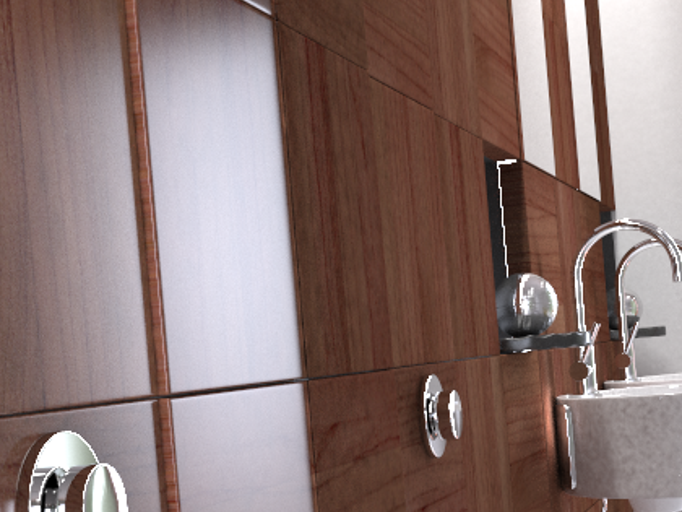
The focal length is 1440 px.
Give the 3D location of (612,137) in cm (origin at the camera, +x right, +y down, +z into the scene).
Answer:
(22, -9, 120)

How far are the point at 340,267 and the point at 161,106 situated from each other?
29cm

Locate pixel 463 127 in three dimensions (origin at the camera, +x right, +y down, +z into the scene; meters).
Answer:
(0.10, -0.11, 1.24)

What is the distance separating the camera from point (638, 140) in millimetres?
1194

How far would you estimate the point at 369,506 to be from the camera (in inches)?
49.1

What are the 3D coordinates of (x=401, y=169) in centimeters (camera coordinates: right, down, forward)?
(5, -7, 125)

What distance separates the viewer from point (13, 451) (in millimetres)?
792

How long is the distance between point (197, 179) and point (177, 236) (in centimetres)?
6

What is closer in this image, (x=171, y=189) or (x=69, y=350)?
(x=69, y=350)

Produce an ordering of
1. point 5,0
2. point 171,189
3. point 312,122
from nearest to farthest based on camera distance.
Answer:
point 5,0
point 171,189
point 312,122

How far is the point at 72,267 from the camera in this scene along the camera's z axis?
885 mm

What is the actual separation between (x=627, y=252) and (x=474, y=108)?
17 centimetres

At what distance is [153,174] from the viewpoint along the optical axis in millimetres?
1003

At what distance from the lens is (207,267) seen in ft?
3.54

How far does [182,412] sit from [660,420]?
1.32 ft

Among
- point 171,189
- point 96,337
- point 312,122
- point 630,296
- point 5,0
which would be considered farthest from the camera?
point 312,122

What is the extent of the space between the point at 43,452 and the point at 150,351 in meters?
0.19

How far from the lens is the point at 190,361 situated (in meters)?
1.03

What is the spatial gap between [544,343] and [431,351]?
0.09 m

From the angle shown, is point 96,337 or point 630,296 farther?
point 630,296

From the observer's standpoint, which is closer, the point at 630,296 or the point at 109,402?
the point at 109,402

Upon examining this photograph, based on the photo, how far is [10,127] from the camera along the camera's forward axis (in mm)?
832

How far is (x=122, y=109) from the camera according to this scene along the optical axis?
0.98m
